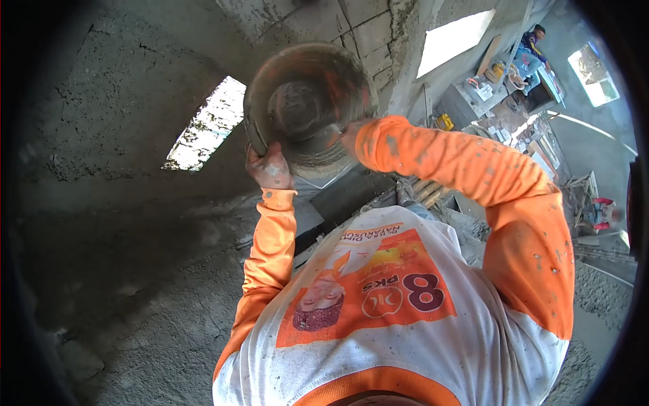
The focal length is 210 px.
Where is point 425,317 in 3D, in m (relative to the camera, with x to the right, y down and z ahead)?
(0.083, 0.092, 0.144)

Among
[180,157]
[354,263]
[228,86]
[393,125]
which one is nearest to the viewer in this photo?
[393,125]

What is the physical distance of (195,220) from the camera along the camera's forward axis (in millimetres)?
1004

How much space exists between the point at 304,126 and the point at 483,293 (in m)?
0.50

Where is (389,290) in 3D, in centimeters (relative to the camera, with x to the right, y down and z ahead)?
(6.1, 8.1, 18.8)

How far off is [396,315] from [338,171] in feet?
0.97

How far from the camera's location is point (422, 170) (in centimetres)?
23.0

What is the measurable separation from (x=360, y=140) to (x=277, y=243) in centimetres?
21.6

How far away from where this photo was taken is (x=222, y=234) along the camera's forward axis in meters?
1.19

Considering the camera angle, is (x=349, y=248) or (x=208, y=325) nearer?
(x=349, y=248)

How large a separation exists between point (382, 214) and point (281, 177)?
0.23m

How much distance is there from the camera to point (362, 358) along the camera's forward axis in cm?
13.0

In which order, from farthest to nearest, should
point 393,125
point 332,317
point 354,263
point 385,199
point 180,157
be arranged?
point 385,199
point 180,157
point 354,263
point 393,125
point 332,317

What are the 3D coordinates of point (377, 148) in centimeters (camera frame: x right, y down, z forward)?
(6.5, -7.8, 25.7)

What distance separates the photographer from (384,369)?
11.2 cm

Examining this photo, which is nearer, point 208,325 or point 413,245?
point 413,245

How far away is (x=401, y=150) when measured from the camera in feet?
0.77

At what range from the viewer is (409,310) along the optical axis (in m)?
0.16

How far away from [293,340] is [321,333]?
0.099 ft

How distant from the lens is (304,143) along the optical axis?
466mm

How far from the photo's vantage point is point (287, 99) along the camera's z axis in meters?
0.44

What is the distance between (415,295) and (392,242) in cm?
15.4

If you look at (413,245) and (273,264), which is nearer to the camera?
(413,245)
